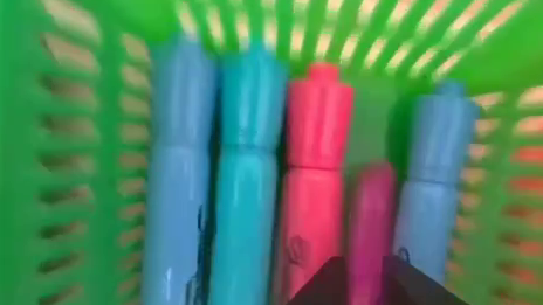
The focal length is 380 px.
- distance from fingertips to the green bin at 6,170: 8.4 cm
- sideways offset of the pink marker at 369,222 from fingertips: right: 0.1 cm
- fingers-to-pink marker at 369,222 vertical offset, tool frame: up: 1.4 cm
